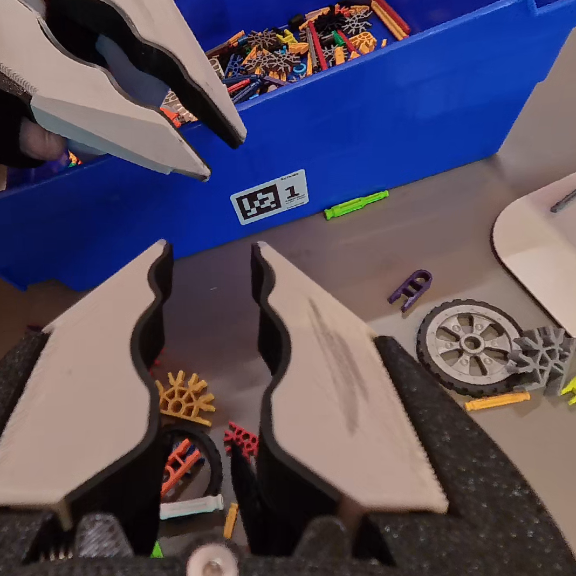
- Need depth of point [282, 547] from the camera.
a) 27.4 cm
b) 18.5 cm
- b) 18.5 cm
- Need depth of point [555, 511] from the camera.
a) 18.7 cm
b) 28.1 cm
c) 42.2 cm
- a) 18.7 cm
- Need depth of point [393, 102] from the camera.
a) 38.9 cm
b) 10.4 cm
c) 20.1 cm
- c) 20.1 cm
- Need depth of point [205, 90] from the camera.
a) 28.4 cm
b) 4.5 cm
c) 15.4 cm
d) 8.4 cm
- c) 15.4 cm
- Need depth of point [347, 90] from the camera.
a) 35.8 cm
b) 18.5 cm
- b) 18.5 cm
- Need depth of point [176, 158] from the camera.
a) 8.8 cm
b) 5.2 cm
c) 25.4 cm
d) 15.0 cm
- d) 15.0 cm
